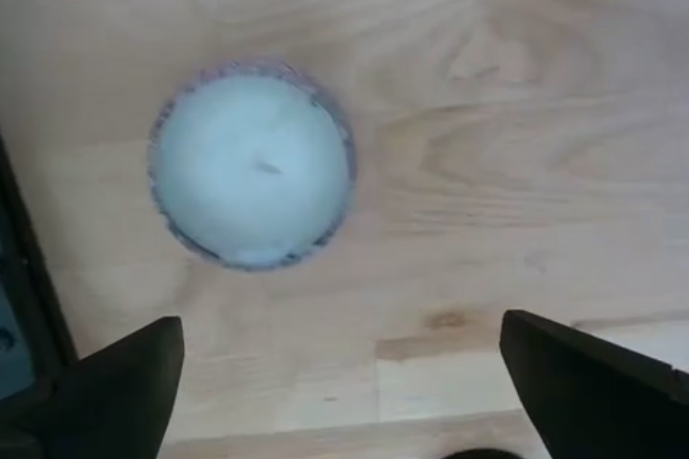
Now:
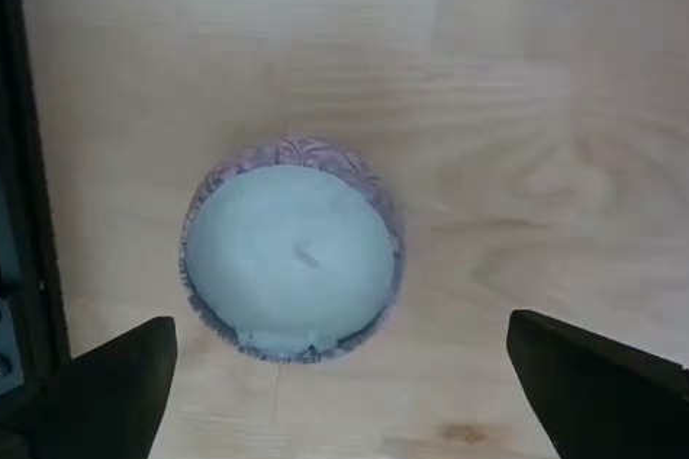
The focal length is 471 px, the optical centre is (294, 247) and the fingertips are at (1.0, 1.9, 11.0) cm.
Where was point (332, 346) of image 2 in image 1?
[309, 247]
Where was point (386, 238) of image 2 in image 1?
[334, 129]
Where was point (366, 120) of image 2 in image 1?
[298, 35]
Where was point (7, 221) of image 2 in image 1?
out of view
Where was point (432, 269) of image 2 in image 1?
[386, 166]
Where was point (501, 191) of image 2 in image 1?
[432, 80]
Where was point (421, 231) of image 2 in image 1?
[369, 130]
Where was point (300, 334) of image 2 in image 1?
[278, 244]
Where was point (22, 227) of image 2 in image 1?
out of view
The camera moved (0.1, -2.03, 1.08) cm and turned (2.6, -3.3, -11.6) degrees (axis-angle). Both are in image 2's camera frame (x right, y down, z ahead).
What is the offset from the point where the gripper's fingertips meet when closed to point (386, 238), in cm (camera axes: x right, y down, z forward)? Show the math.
Match in image 1: (334, 129)
Lens distortion: small
With the camera's turn undone = (334, 129) rotated by (-2.6, 3.3, 11.6) degrees = (382, 164)
Shift in y = 164 - 238 = -74 px
Pixels from centre = 164 - 247 = -83 px
Depth = (focal length * move down - pixels from centre * move ahead) / shift = (471 * (-2.03) - (-83) * 1.08) / (-74) = (-956.13 - (-89.64)) / (-74) = -866.49 / (-74) = 11.7 cm
Right of the camera = (x - centre x) * depth / focal length = (386 - 294) * 11.7 / 471 = 2.3 cm
Down from the camera = (y - centre y) * depth / focal length = (238 - 247) * 11.7 / 471 = -0.2 cm
Offset = (right, down, depth) - fingertips = (2.3, -0.2, 11.7) - (1.0, 1.9, 11.0) = (1.3, -2.1, 0.7) cm
Between the fingers? maybe
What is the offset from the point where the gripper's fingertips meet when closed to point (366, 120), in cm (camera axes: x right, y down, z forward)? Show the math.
Match in image 1: (298, 35)
Lens distortion: small
With the camera's turn undone = (298, 35) rotated by (-2.6, 3.3, 11.6) degrees = (365, 67)
Shift in y = 67 - 120 = -53 px
Pixels from centre = 67 - 247 = -180 px
Depth = (focal length * move down - pixels from centre * move ahead) / shift = (471 * (-2.03) - (-180) * 1.08) / (-53) = (-956.13 - (-194.4)) / (-53) = -761.73 / (-53) = 14.4 cm
Right of the camera = (x - centre x) * depth / focal length = (366 - 294) * 14.4 / 471 = 2.2 cm
Down from the camera = (y - centre y) * depth / focal length = (120 - 247) * 14.4 / 471 = -3.9 cm
Offset = (right, down, depth) - fingertips = (2.2, -3.9, 14.4) - (1.0, 1.9, 11.0) = (1.2, -5.8, 3.4) cm
Between the fingers? no
